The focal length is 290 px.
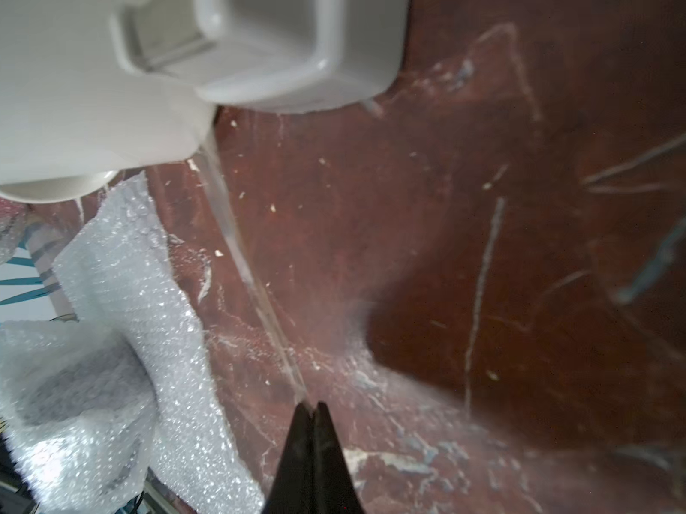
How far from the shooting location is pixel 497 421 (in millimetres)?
86

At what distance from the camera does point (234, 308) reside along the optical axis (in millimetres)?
145

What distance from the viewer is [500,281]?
74 mm

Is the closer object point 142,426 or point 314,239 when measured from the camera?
point 314,239

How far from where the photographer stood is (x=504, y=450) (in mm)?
87

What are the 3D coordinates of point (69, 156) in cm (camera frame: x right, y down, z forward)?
(-7.8, -2.7, 7.3)

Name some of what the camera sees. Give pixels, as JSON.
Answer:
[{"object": "clear tape strip", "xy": [245, 266]}]

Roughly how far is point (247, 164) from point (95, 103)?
0.160 feet

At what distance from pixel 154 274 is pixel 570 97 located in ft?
0.678

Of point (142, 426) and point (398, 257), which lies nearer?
point (398, 257)

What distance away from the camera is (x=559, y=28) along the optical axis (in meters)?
0.055

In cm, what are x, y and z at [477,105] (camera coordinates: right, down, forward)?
(2.8, -3.0, 6.5)

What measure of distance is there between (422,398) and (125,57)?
0.374 ft

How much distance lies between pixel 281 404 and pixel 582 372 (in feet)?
0.405

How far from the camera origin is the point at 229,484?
22.3cm

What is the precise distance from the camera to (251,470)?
0.194m

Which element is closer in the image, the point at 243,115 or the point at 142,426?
the point at 243,115

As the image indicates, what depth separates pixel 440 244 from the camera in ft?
0.257
